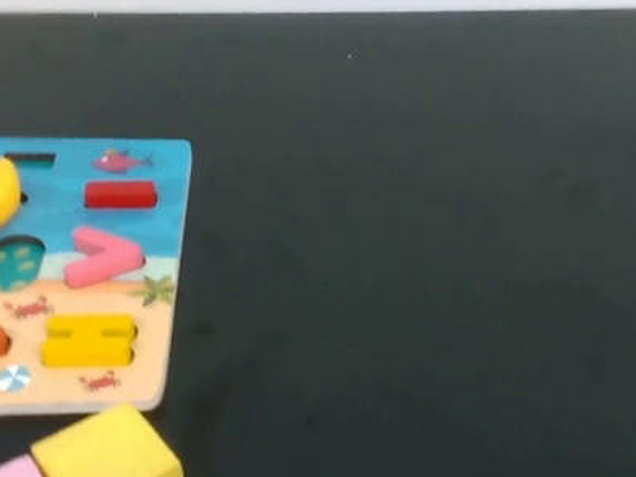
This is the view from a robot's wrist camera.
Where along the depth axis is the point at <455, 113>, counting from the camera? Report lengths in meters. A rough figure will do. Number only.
0.50
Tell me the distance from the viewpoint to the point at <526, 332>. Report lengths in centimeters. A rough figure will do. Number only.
38
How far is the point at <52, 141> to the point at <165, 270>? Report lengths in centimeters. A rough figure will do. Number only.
11
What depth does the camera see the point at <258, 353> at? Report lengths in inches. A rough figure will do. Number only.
15
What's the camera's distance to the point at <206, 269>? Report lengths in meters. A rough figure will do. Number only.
0.41
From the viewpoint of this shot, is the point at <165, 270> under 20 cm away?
Nope.
